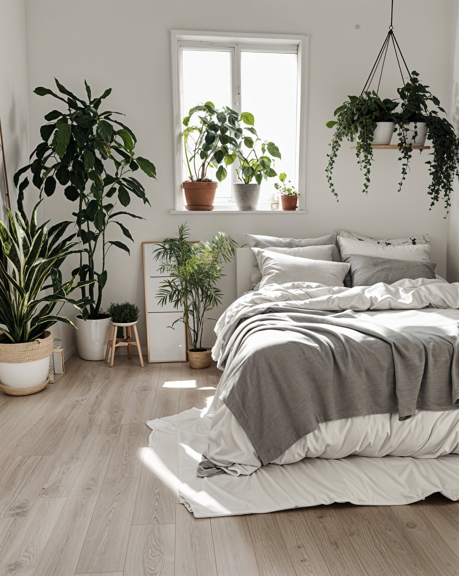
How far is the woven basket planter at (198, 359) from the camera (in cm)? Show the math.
Endpoints: (188, 359), (211, 359)
Real span: about 18.1 cm
Span in the image = 211 - 188 = 23 px
Focal length: about 500 px
Depth = focal length * real span / span in the image = 500 * 18.1 / 23 = 393.5 cm
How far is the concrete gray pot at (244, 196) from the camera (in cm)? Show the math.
Endpoints: (246, 183), (246, 211)
Real span: about 22.7 cm
Span in the image = 211 - 183 = 28 px
Depth = focal length * real span / span in the image = 500 * 22.7 / 28 = 405.4 cm
